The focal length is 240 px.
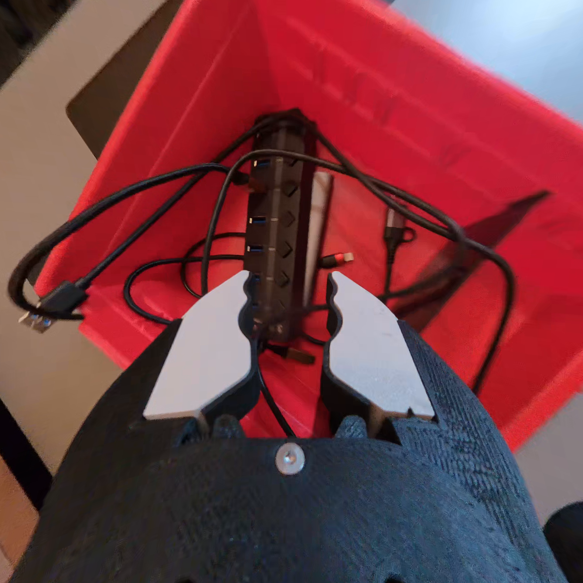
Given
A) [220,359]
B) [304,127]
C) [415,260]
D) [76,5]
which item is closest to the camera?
[220,359]

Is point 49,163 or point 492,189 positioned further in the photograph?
point 49,163

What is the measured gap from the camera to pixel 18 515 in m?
0.25

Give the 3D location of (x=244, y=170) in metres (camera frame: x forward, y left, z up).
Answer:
(0.203, 0.039, 0.101)

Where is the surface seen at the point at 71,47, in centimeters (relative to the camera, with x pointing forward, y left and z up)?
(23.7, 21.4, 23.6)

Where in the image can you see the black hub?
(277, 227)

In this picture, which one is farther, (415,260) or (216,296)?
(415,260)

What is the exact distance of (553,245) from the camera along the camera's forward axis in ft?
0.48

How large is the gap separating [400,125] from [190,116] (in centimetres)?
12.6

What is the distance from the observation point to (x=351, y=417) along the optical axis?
0.198ft

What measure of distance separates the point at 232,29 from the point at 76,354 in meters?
0.32

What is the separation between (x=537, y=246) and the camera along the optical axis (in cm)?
15.4

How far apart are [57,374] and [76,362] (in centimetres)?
2.9

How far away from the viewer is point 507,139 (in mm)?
113

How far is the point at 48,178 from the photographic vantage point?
25.2cm

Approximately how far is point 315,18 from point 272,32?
0.04m

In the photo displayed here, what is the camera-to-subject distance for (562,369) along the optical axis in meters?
0.15

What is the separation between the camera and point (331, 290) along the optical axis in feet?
0.39
